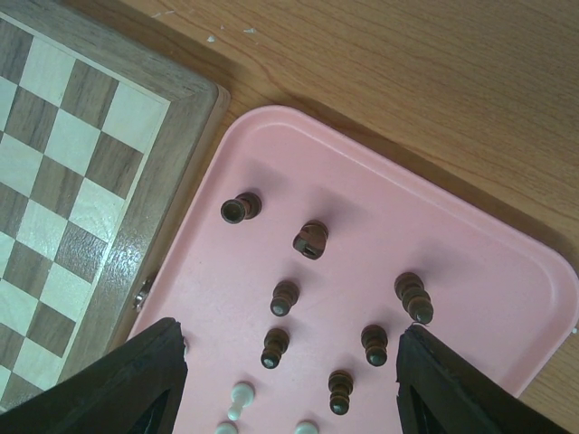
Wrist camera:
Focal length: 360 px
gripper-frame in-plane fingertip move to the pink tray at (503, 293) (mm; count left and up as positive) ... -121, -57
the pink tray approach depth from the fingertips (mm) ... 95
